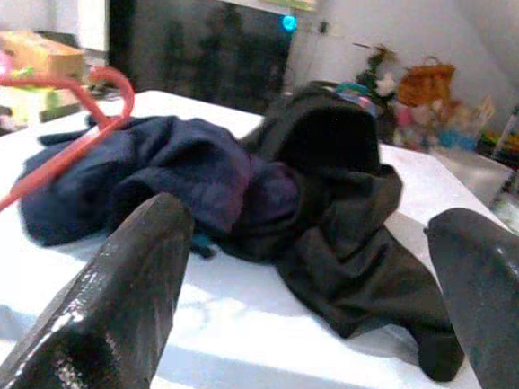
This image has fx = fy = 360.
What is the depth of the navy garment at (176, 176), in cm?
31.2
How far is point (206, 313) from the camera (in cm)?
27.5
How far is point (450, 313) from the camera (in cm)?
9.0
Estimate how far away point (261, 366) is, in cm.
25.5
